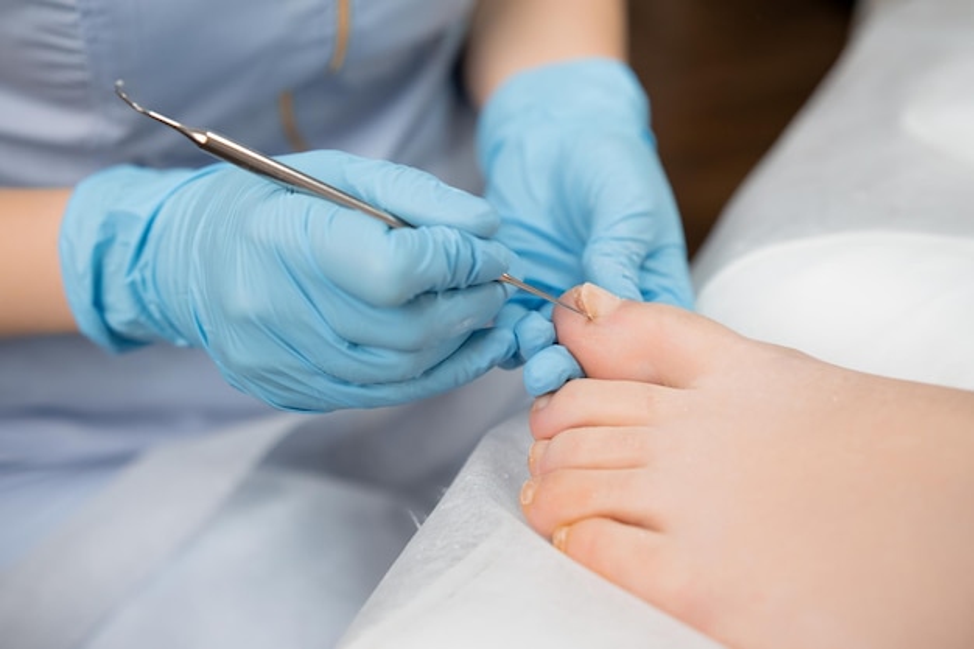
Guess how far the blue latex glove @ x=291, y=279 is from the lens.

48.5 centimeters

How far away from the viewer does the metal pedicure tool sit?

45.7 centimeters

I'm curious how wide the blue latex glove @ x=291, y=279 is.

8.0 centimeters

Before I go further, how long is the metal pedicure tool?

14.9 centimeters

